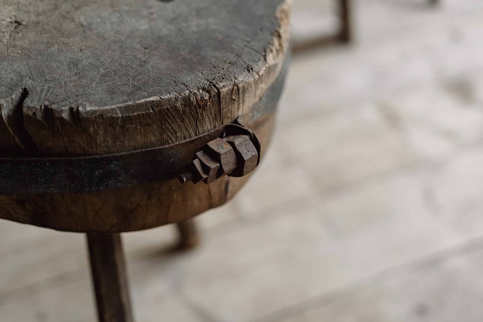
Input: Longest side of the hex nut at (243, 154) — how long? Round it.
Output: 4 centimetres
Input: Any idea how far the hex nut at (243, 154) is from the rusty bolt at (222, 160)? Round it.
Output: 2 centimetres
